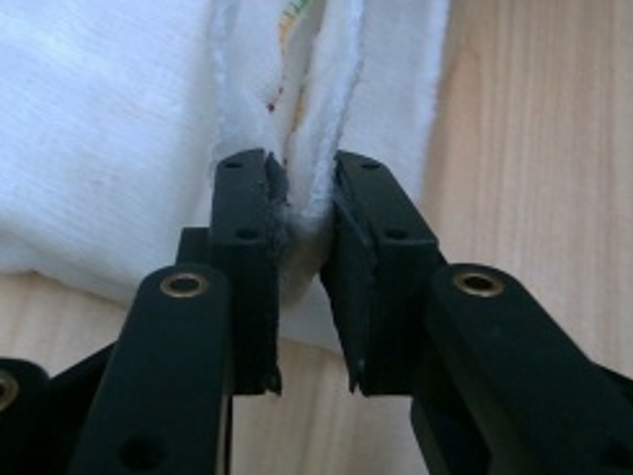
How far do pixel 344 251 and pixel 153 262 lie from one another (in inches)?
1.52

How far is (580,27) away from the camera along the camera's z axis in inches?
6.51

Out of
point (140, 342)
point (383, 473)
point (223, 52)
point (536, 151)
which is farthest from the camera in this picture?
point (536, 151)

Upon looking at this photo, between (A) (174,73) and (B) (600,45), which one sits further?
(B) (600,45)

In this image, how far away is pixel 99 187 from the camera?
111 mm

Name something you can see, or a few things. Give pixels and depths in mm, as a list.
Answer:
- white cloth (99,99): 114 mm

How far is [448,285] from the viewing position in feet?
0.24

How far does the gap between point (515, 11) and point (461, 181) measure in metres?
0.06

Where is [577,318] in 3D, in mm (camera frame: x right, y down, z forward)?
(58, 18, 133)

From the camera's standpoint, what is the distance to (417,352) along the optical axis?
82mm

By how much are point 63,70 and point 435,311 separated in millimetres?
92

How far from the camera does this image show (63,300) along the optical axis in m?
0.13

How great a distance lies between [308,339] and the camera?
0.12 metres

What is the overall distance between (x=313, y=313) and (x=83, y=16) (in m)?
0.08

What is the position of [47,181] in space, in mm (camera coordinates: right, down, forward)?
(-56, -11, 110)

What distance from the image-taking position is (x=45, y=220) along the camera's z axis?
111 mm

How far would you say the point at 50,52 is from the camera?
11.4 centimetres

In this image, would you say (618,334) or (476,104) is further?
(476,104)
